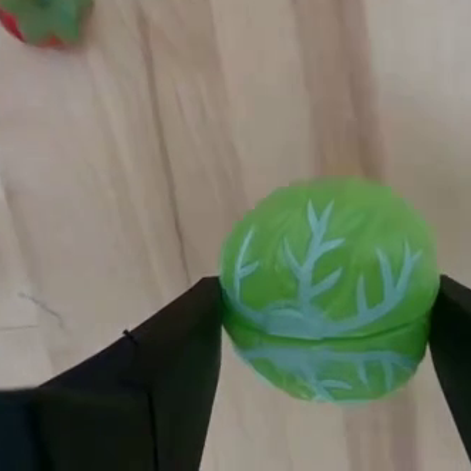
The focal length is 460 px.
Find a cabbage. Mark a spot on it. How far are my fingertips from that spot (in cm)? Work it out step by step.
Where the fingertips would meet: pixel (323, 296), depth ~ 10.9 cm
Cabbage: pixel (329, 286), depth ~ 9.1 cm
Forward = object depth - fingertip depth = 9.1 - 10.9 = -1.8 cm
Right of the fingertips ~ -0.1 cm
Down from the fingertips ~ -0.5 cm
Total distance = sqrt(forward**2 + right**2 + down**2) = sqrt((-1.8)**2 + (-0.1)**2 + (-0.5)**2) = 1.9 cm
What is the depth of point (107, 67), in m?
0.155
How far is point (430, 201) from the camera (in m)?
0.142
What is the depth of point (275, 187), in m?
0.151
